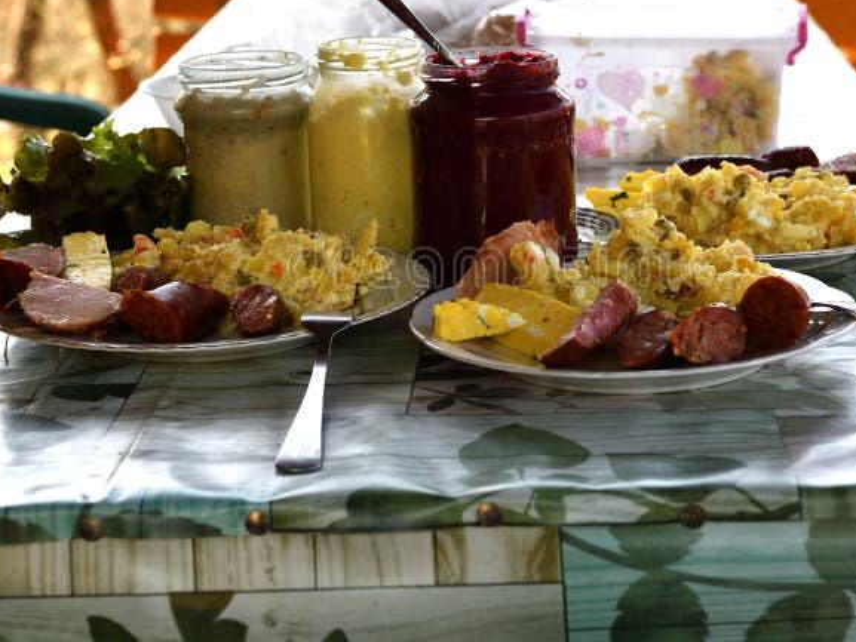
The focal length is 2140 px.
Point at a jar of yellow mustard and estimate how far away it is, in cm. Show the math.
Position in the image: (364, 137)
Opposite edges: (355, 235), (365, 37)
Span in pixels = √((365 - 355)² + (235 - 37)²) = 198 px
Actual span ≈ 12.5 cm
Distance from the camera = focal length × actual span / span in pixels = 2140 × 12.5 / 198 = 135.1 cm
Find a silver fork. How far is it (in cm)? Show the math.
Position in the image: (313, 399)
Opposite edges: (295, 473), (331, 313)
Span in pixels = √((331 - 295)² + (473 - 313)²) = 164 px
Actual span ≈ 8.5 cm
Distance from the camera = focal length × actual span / span in pixels = 2140 × 8.5 / 164 = 110.9 cm
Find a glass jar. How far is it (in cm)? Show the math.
Position in the image: (488, 153)
Opposite edges: (456, 280), (521, 49)
Span in pixels = √((521 - 456)² + (280 - 49)²) = 240 px
Actual span ≈ 14.6 cm
Distance from the camera = focal length × actual span / span in pixels = 2140 × 14.6 / 240 = 130.2 cm
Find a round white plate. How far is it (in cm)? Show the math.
Position in the image: (632, 378)
Opposite edges: (423, 343), (850, 325)
Span in pixels = √((850 - 423)² + (343 - 325)²) = 427 px
Actual span ≈ 23.0 cm
Distance from the camera = focal length × actual span / span in pixels = 2140 × 23.0 / 427 = 115.3 cm
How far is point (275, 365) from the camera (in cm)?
121.7
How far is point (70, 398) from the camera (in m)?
1.174
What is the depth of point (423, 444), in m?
1.112
